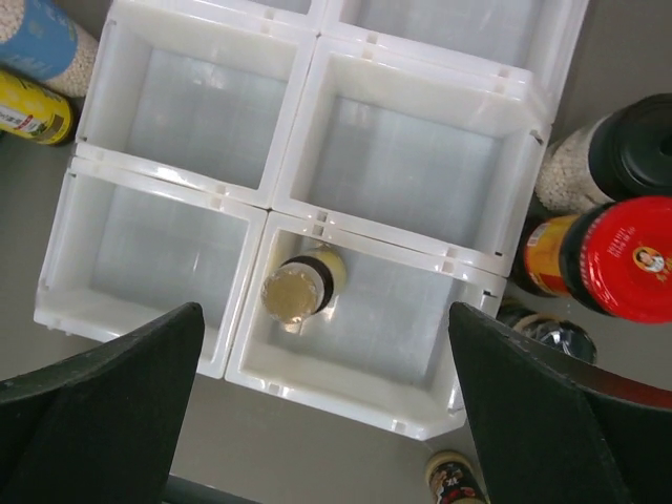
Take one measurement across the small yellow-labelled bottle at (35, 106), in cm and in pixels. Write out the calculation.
Actual span: about 4.2 cm
Endpoints: (25, 138), (42, 87)
Apparent span = sqrt((42 - 25)^2 + (138 - 87)^2) = 54 px
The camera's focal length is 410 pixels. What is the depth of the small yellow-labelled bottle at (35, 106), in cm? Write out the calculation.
Distance = focal length * actual span / apparent span = 410 * 4.2 / 54 = 31.9 cm
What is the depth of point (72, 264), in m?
0.335
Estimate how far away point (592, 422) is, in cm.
6.8
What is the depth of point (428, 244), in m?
0.270
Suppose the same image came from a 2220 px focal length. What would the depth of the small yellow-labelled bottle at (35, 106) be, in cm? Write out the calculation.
Distance = focal length * actual span / apparent span = 2220 * 4.2 / 54 = 172.7 cm
